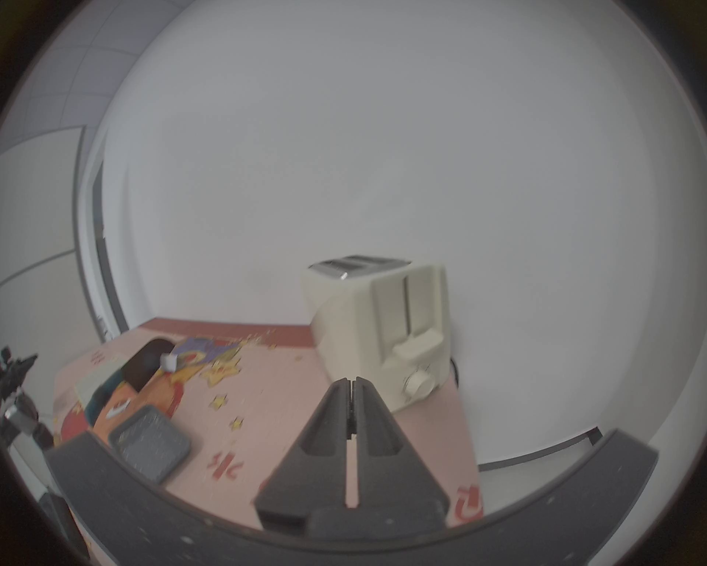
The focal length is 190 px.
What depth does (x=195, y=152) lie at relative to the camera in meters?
0.396

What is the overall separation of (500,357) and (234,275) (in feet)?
2.294

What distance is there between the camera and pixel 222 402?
222 millimetres

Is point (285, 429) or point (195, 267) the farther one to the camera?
point (195, 267)

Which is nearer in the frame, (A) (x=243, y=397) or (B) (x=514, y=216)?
(A) (x=243, y=397)

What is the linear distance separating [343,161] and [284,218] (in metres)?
0.174

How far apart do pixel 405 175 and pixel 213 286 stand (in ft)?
1.934

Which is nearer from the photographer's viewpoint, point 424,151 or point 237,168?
point 424,151

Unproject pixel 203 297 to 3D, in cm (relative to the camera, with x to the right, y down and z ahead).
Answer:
(-49.1, 5.2, 52.8)

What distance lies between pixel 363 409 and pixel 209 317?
2.248ft

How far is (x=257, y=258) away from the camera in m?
0.436

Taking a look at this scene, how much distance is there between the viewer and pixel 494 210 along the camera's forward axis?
11.62 inches

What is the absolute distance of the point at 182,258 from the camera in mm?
508

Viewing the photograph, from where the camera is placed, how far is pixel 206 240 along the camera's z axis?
461 mm

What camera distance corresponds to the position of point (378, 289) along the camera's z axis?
6.19 inches

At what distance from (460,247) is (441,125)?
0.779 ft

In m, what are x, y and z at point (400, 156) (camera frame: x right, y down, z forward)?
(0.089, -0.232, 0.310)

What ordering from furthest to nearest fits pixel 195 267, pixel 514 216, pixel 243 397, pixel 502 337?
pixel 195 267, pixel 502 337, pixel 514 216, pixel 243 397

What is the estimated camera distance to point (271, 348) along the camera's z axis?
0.368 metres

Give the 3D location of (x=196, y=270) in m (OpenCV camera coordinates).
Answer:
(-0.500, -0.038, 0.504)

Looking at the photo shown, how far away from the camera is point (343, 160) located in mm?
335

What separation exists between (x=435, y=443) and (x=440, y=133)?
1.522ft

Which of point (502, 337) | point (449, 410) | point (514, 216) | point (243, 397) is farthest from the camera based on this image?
point (502, 337)
